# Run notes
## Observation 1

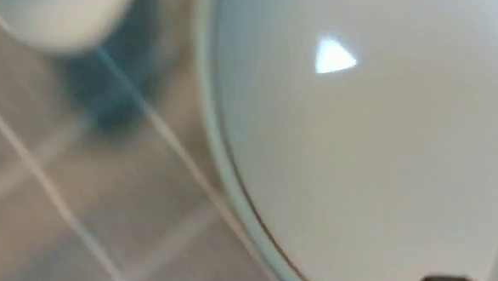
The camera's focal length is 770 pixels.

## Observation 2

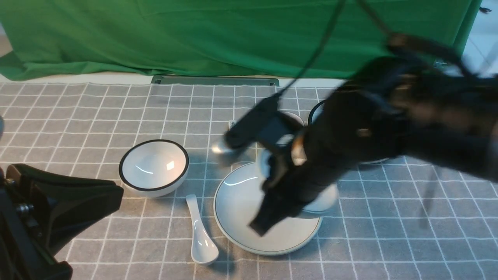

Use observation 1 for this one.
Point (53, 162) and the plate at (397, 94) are 11 cm apart.
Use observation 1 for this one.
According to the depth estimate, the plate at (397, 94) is 24 cm from the camera.
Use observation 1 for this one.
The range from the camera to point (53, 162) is 23 cm.
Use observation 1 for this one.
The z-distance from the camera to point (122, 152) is 23 cm.
